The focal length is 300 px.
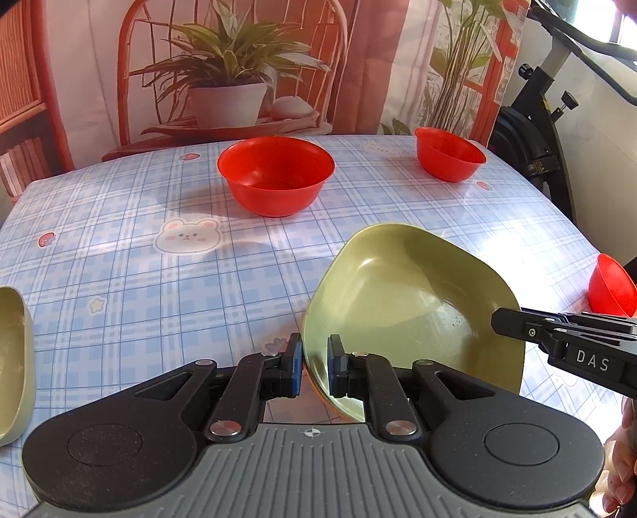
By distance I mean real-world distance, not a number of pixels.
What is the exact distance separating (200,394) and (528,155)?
3.238 ft

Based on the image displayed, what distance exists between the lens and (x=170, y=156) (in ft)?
1.244

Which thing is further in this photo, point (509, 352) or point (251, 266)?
point (251, 266)

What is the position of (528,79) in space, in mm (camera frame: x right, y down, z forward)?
(662, -582, 584)

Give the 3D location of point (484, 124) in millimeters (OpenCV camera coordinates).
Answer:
(485, -409, 665)

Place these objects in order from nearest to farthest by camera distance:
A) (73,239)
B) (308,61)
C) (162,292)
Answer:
1. (162,292)
2. (73,239)
3. (308,61)

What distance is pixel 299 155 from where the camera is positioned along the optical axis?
321 mm

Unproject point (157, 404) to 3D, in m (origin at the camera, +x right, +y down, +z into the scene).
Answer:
(-0.039, 0.034, 0.062)

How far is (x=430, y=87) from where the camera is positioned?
1.826ft

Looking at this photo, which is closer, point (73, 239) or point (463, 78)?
point (73, 239)

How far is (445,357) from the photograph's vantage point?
17.7 centimetres

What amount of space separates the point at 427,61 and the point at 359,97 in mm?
190

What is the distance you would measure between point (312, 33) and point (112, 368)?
0.567 m

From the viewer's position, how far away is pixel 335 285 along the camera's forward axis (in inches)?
7.16

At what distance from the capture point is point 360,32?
1.403 ft

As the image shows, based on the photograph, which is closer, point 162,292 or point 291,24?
point 162,292

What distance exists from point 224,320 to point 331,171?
171 mm

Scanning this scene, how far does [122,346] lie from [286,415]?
5.28 inches

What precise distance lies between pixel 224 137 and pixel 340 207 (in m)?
0.325

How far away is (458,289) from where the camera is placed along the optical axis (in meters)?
0.203

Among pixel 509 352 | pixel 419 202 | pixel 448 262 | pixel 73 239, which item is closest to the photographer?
pixel 509 352

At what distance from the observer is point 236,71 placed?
42.4cm

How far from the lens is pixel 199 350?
0.199 meters
